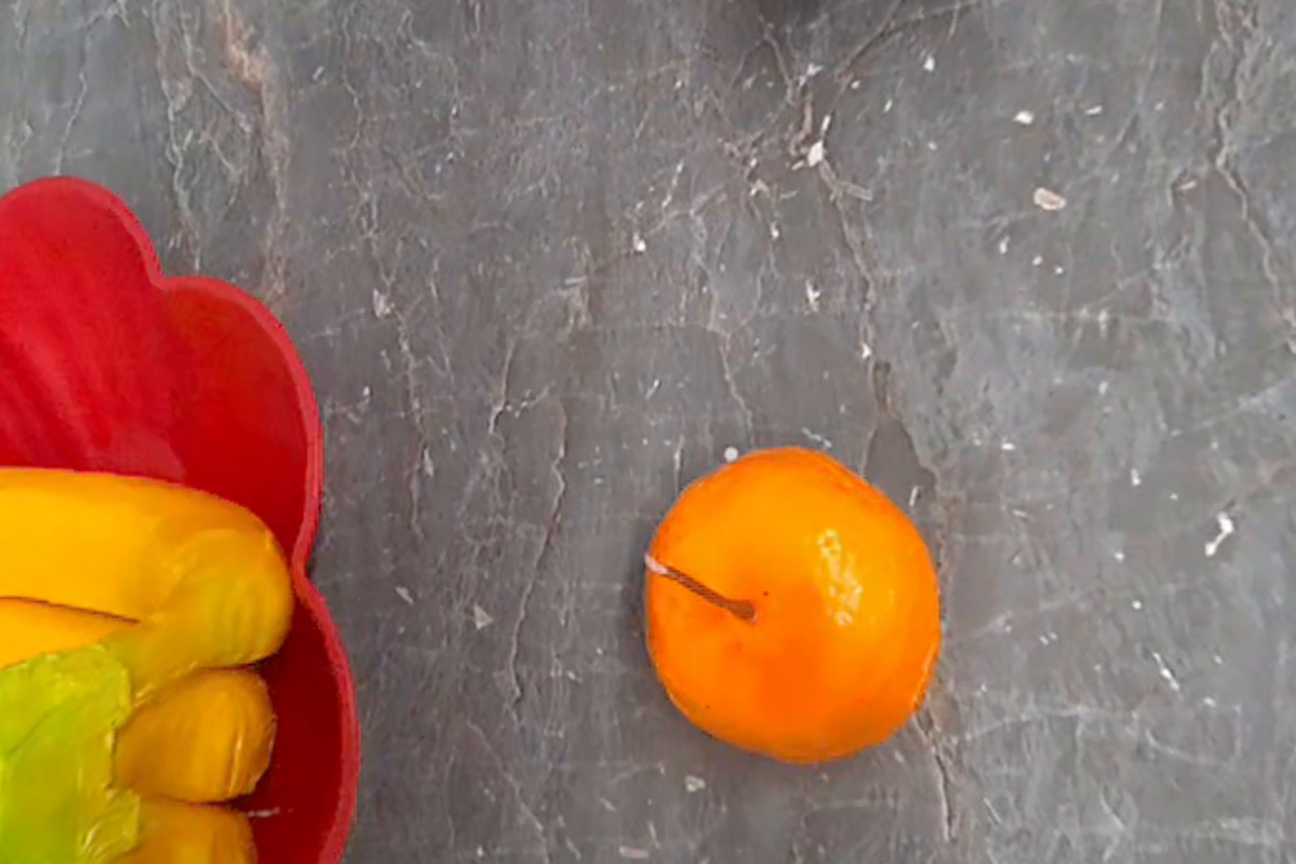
- The small orange at (x=793, y=580) is fixed in place; which horizontal direction should the red scalloped fruit bowl at (x=29, y=349) be shifted to reach it?
(a) left
(b) right
- (b) right
- Is the small orange at (x=793, y=580) too wide for gripper fingers that max out at 9 centimetres?
(a) No
(b) Yes
- (a) No
- If the robot picked up the small orange at (x=793, y=580), which way would it have to carry it in the image to reach the red scalloped fruit bowl at (x=29, y=349), down or up?
(a) down
(b) up
- (b) up
- With respect to the red scalloped fruit bowl at (x=29, y=349), where is the small orange at (x=793, y=580) in depth from the camera: farther or closer?
(a) farther
(b) closer
- (b) closer
